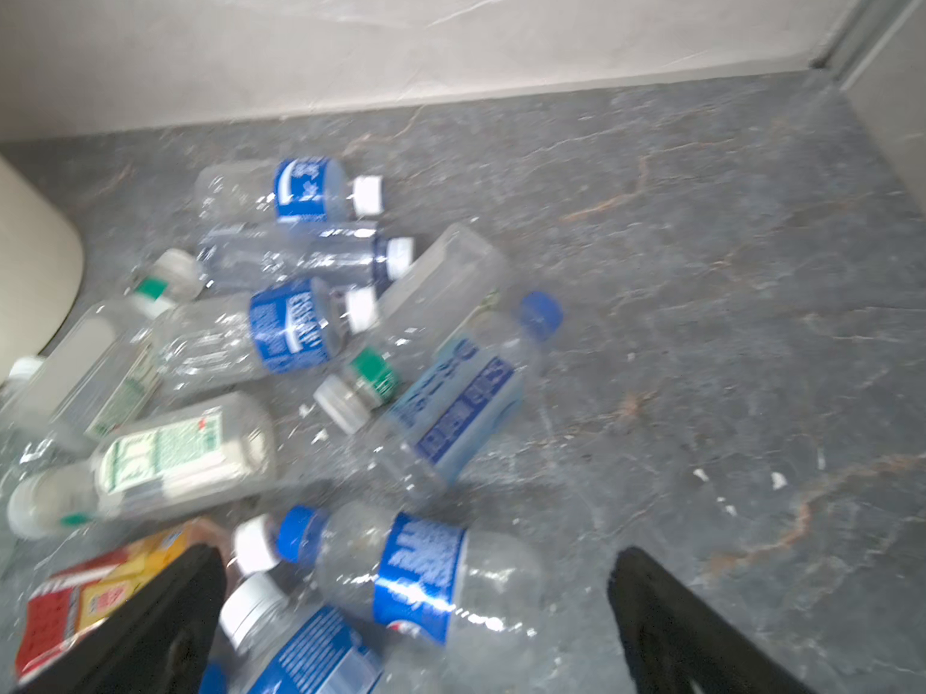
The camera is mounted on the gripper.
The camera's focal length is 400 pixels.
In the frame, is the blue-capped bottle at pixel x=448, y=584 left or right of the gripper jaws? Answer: right
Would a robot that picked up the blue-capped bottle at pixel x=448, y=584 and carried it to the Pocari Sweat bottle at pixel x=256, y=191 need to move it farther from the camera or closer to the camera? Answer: farther
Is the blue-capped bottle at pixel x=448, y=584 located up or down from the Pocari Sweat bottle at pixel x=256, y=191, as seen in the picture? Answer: down
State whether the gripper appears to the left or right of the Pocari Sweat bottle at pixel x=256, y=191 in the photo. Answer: right
